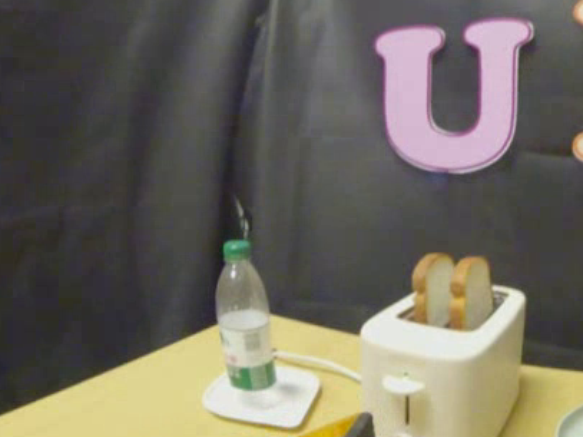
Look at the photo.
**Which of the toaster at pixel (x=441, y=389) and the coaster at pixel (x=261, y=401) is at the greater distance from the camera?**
The coaster is more distant.

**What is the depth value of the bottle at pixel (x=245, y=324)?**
Maybe 0.547 m.

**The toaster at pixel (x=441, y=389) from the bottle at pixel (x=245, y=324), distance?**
I'd say 0.255 m.

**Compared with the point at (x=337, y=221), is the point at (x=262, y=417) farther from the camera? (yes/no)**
No.

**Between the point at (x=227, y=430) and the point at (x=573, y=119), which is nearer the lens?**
The point at (x=227, y=430), by the look of it.

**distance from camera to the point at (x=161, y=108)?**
Estimated at 0.992 m.

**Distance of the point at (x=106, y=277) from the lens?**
The depth is 0.979 m.

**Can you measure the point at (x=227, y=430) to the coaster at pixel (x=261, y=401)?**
Somewhere around 0.069 m.

